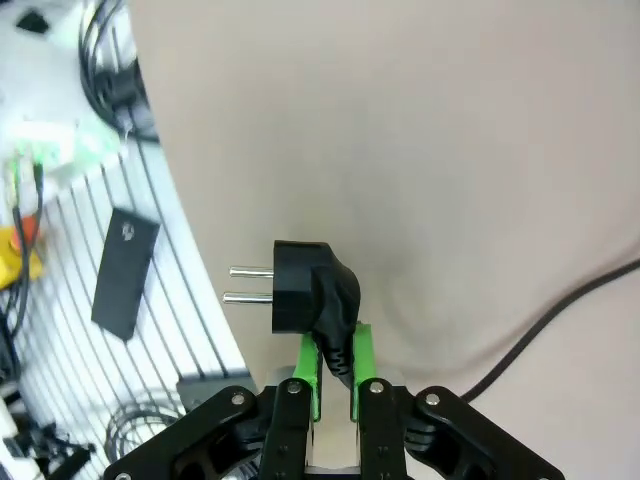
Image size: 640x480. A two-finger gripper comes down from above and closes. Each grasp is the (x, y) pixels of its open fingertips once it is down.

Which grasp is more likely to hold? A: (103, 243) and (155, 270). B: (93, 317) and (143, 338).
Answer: A

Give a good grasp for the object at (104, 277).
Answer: [[94, 280], [147, 309]]

